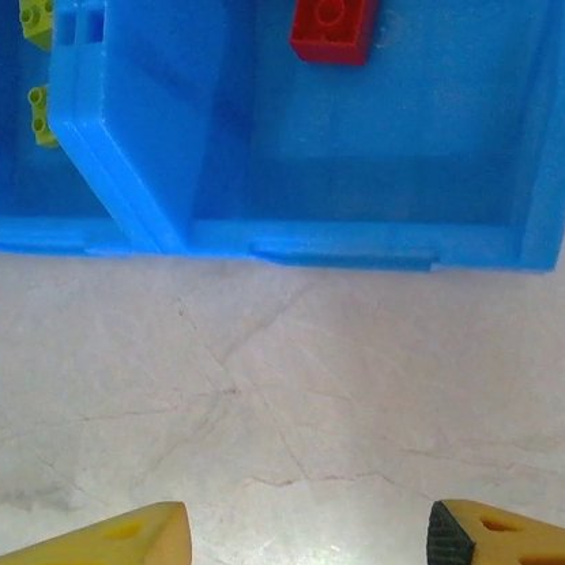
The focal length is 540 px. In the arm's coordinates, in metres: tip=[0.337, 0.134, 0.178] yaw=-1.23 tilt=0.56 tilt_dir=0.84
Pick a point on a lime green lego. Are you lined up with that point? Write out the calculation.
Lime green lego: at (37, 34)
Spot straight below the gripper: (409, 411)
Gap right in the picture ≈ -0.193 m
Gap up in the picture ≈ 0.203 m
Picture right, in the arm's axes = (cos(yaw), sin(yaw)) = (cos(-1.23), sin(-1.23)) = (0.334, -0.942)
Picture up, in the arm's axes = (-sin(yaw), cos(yaw)) = (0.942, 0.334)
Move = gap right · picture right + gap up · picture up = -0.193 · (0.334, -0.942) + 0.203 · (0.942, 0.334) = (0.127, 0.250) m
New position = tip + move = (0.337, 0.134) + (0.127, 0.250) = (0.464, 0.384) m
Distance to move = √(0.127² + 0.250²) = 0.280 m
Lined up (within 0.02 m)? 0.280 ≥ 0.02, so no
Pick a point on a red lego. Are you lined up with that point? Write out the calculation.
Red lego: at (330, 33)
Spot straight below the gripper: (409, 411)
Gap right in the picture ≈ -0.028 m
Gap up in the picture ≈ 0.171 m
Picture right, in the arm's axes = (cos(yaw), sin(yaw)) = (cos(-1.23), sin(-1.23)) = (0.334, -0.942)
Picture up, in the arm's axes = (-sin(yaw), cos(yaw)) = (0.942, 0.334)
Move = gap right · picture right + gap up · picture up = -0.028 · (0.334, -0.942) + 0.171 · (0.942, 0.334) = (0.152, 0.083) m
New position = tip + move = (0.337, 0.134) + (0.152, 0.083) = (0.489, 0.217) m
Distance to move = √(0.152² + 0.083²) = 0.173 m
Lined up (within 0.02 m)? 0.173 ≥ 0.02, so no
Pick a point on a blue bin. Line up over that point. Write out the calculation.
Blue bin: at (433, 155)
Spot straight below the gripper: (409, 411)
Gap right in the picture ≈ 0.014 m
Gap up in the picture ≈ 0.118 m
Picture right, in the arm's axes = (cos(yaw), sin(yaw)) = (cos(-1.23), sin(-1.23)) = (0.334, -0.942)
Picture up, in the arm's axes = (-sin(yaw), cos(yaw)) = (0.942, 0.334)
Move = gap right · picture right + gap up · picture up = 0.014 · (0.334, -0.942) + 0.118 · (0.942, 0.334) = (0.116, 0.026) m
New position = tip + move = (0.337, 0.134) + (0.116, 0.026) = (0.453, 0.160) m
Distance to move = √(0.116² + 0.026²) = 0.119 m
Already lined up (within 0.02 m)? 0.119 ≥ 0.02, so no
